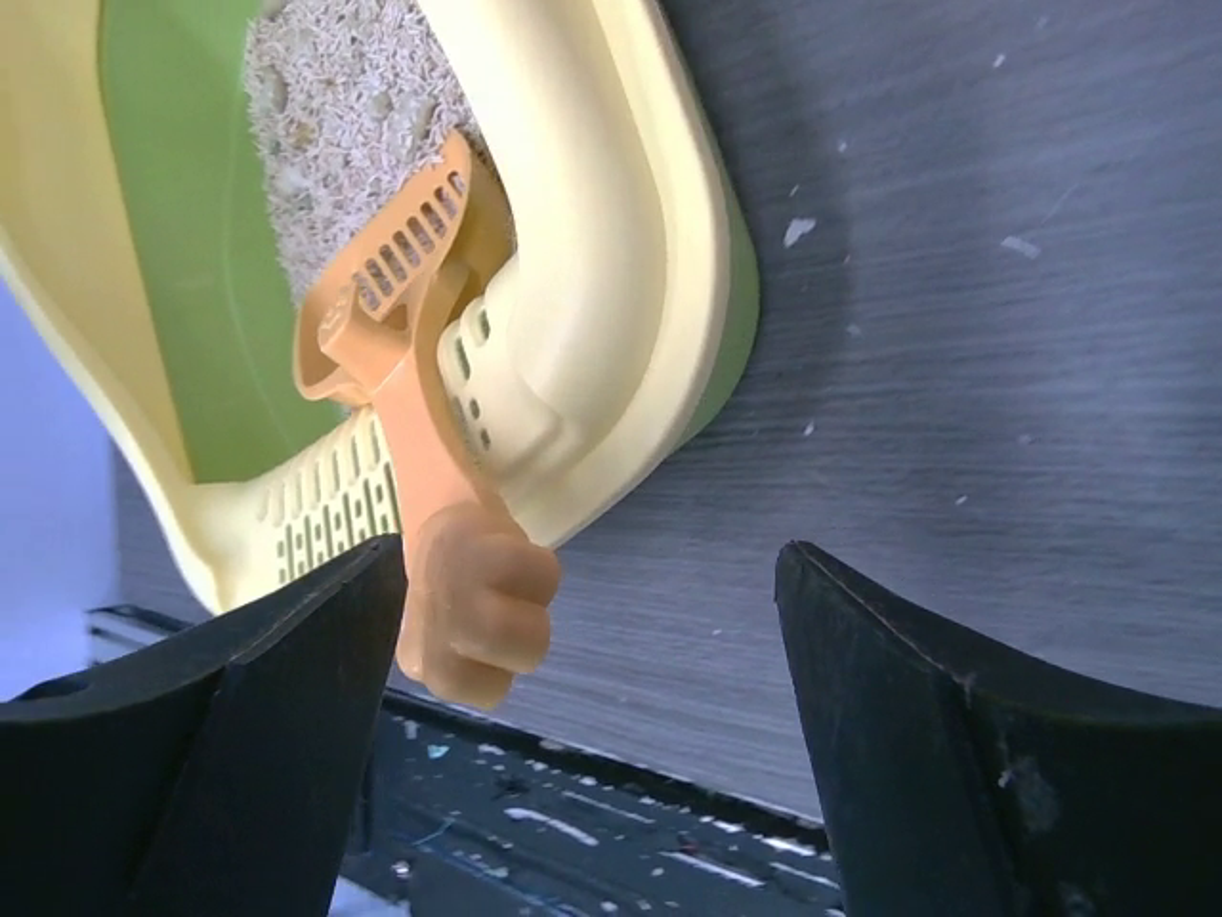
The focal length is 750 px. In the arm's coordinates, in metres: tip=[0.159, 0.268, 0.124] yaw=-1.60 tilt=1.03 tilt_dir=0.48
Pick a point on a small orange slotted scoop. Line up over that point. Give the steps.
Small orange slotted scoop: pixel (430, 276)
Spot straight below the gripper: (817, 514)
Offset right in the picture ≈ -0.090 m
Offset up in the picture ≈ 0.073 m
Picture right, in the arm's axes = (cos(yaw), sin(yaw)) = (cos(-1.60), sin(-1.60)) = (-0.029, -1.000)
Picture up, in the arm's axes = (-sin(yaw), cos(yaw)) = (1.000, -0.029)
Move = offset right × picture right + offset up × picture up = -0.090 × (-0.029, -1.000) + 0.073 × (1.000, -0.029) = (0.076, 0.088) m
Goal = tip + move = (0.159, 0.268) + (0.076, 0.088) = (0.235, 0.356) m
Distance to move = √(0.076² + 0.088²) = 0.116 m
Already lined up (within 0.02 m)? 0.116 ≥ 0.02, so no
